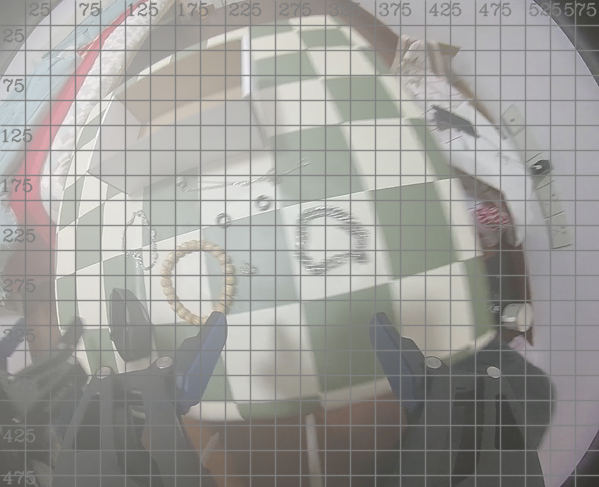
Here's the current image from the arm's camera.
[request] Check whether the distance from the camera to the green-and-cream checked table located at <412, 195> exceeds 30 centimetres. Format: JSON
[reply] {"estimate": false}
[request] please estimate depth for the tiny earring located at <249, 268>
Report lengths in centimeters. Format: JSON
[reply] {"estimate_cm": 19.2}
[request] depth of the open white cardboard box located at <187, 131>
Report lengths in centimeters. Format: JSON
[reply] {"estimate_cm": 15.7}
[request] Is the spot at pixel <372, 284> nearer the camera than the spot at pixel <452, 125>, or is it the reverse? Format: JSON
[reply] {"estimate": "spot at pixel <372, 284>"}
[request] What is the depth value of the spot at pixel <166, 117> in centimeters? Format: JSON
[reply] {"estimate_cm": 23.0}
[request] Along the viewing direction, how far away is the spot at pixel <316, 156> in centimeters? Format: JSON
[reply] {"estimate_cm": 20.3}
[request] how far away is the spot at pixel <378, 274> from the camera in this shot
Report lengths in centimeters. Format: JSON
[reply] {"estimate_cm": 18.3}
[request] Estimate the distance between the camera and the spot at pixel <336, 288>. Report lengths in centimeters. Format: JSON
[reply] {"estimate_cm": 18.4}
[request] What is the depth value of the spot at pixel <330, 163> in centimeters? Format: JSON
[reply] {"estimate_cm": 20.1}
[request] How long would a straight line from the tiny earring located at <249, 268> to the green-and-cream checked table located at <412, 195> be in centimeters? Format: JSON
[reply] {"estimate_cm": 16.1}
